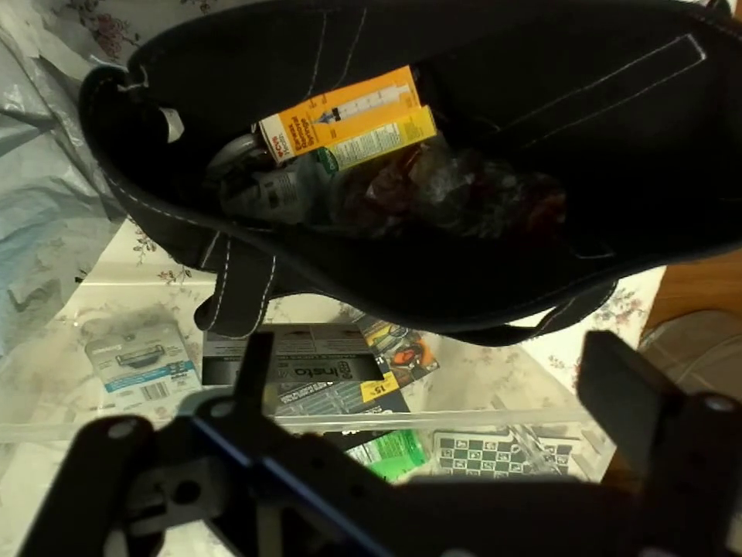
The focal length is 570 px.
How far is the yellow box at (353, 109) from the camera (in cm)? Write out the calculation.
Real span ≈ 13.3 cm
Edges: (265, 140), (415, 89)
Span in the image = √((415 - 265)² + (140 - 89)²) = 158 px
Distance from the camera = focal length · real span / span in the image = 570 · 13.3 / 158 = 48.0 cm
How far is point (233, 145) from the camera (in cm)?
53.5
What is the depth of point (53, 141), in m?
0.447
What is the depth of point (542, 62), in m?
0.451
